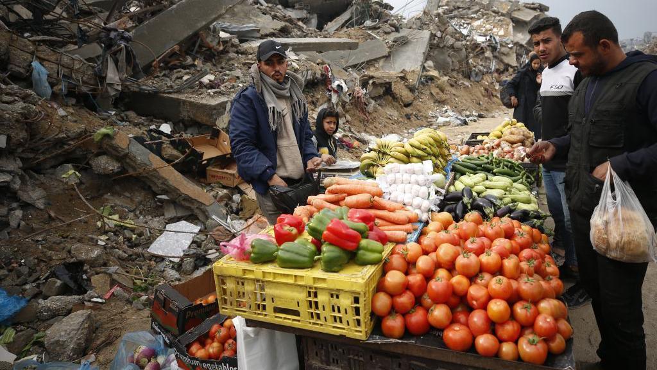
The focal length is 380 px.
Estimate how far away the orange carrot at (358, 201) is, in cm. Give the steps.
Edge pixels: (342, 201), (373, 201)
Physical span ≈ 22.5 cm
Apparent span = 373 - 342 = 31 px
Depth = focal length * physical span / apparent span = 380 * 22.5 / 31 = 275.8 cm
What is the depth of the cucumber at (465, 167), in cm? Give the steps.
Edge pixels: (452, 164), (478, 169)
Physical span ≈ 31.1 cm
Apparent span = sqrt((478 - 452)^2 + (169 - 164)^2) = 26 px
Depth = focal length * physical span / apparent span = 380 * 31.1 / 26 = 454.5 cm
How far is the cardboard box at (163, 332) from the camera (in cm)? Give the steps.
Edge pixels: (150, 319), (173, 346)
Physical span ≈ 30.5 cm
Apparent span = sqrt((173 - 150)^2 + (346 - 319)^2) = 35 px
Depth = focal length * physical span / apparent span = 380 * 30.5 / 35 = 331.1 cm
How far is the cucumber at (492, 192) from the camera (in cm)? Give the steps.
Edge pixels: (480, 193), (504, 195)
Physical span ≈ 24.1 cm
Apparent span = sqrt((504 - 480)^2 + (195 - 193)^2) = 24 px
Depth = focal length * physical span / apparent span = 380 * 24.1 / 24 = 381.6 cm
